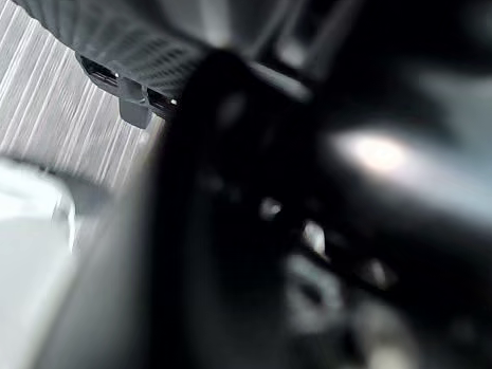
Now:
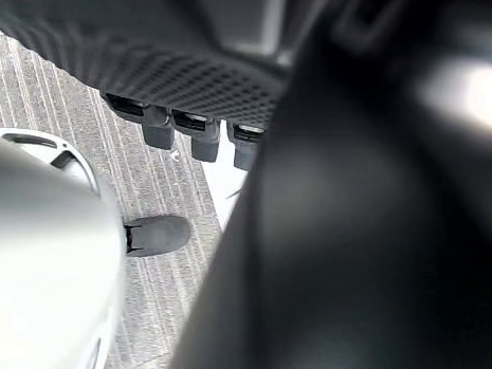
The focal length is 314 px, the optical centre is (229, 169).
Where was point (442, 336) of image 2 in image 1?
on the gripper
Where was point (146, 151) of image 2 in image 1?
[120, 128]
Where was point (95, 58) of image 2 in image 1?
on the gripper
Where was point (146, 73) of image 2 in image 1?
on the gripper
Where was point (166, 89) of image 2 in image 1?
on the gripper
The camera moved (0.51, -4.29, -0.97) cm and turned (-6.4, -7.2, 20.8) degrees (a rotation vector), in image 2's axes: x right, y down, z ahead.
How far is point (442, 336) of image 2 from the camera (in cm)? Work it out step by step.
In image 1: it moves with the camera, so can't triangulate
Depth ≈ 3.3 cm
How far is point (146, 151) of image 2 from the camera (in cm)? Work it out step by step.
In image 1: (120, 128)
Lens distortion: small
Without the rotation = (120, 128) rotated by (6.4, 7.2, -20.8) degrees = (147, 128)
Parallax in y = 128 - 151 = -23 px
Pixels from centre = 128 - 169 = -41 px
Depth = (focal length * move down - pixels from centre * move ahead) / parallax = (314 * (-4.29) - (-41) * (-0.97)) / (-23) = (-1347.06 - 39.77) / (-23) = -1386.83 / (-23) = 60.3 cm
